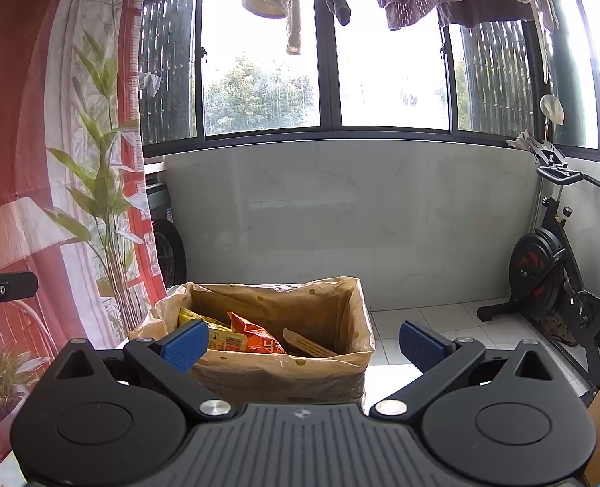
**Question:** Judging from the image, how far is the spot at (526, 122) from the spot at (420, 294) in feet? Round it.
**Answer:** ~5 feet

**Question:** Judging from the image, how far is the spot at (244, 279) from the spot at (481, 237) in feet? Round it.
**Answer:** ~5 feet

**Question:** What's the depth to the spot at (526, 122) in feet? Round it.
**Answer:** About 5 feet from the camera.

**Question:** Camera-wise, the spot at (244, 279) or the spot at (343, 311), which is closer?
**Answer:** That would be the spot at (343, 311).

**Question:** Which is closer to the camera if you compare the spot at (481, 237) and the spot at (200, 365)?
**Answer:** It's the spot at (200, 365).

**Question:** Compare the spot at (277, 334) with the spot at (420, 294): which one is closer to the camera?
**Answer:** The spot at (277, 334) is nearer the lens.

